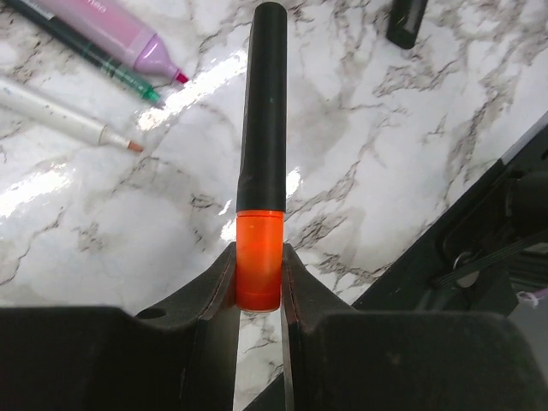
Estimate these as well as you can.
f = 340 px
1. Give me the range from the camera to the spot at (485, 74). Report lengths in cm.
28.9cm
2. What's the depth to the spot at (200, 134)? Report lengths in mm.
195mm
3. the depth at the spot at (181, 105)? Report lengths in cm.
19.0cm
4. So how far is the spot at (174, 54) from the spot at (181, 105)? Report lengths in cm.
2.9cm
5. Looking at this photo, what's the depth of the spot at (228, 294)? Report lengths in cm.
9.3cm
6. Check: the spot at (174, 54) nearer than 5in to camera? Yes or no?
no
